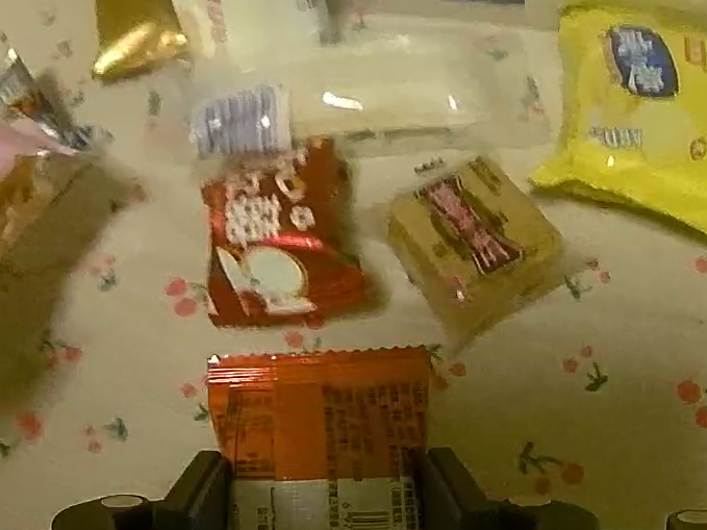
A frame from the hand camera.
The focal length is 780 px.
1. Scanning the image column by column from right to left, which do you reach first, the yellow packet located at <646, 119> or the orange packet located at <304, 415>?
the yellow packet
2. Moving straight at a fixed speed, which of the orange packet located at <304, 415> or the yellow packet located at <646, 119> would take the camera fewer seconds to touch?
the orange packet
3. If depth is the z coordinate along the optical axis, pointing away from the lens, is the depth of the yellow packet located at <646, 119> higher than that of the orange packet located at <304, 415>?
yes
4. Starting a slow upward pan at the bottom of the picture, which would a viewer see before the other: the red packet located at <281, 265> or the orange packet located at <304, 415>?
the orange packet
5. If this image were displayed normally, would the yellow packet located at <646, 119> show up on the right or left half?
right
